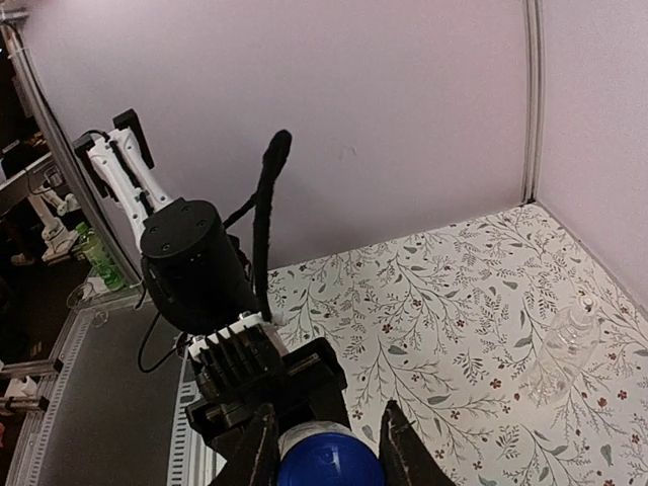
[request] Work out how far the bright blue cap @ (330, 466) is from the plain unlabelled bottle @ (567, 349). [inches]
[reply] Roughly 15.8in in a straight line.
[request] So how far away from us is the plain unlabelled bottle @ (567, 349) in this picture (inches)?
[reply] Approximately 13.0in.
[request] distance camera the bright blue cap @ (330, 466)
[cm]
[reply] I'd estimate 6.3cm.
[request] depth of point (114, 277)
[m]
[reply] Maybe 0.811m.
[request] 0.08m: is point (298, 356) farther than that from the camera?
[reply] yes
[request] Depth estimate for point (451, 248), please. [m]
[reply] 0.693m or so.
